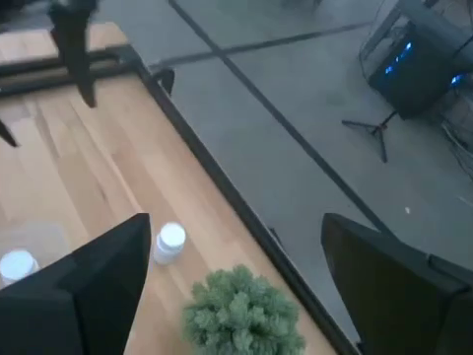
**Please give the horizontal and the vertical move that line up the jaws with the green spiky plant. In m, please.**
Right 0.033 m, down 0.206 m.

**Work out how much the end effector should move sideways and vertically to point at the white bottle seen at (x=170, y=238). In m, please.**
Left 0.052 m, down 0.181 m.

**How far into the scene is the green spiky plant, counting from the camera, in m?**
0.343 m.

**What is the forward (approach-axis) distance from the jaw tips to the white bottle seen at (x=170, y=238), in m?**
0.289 m.

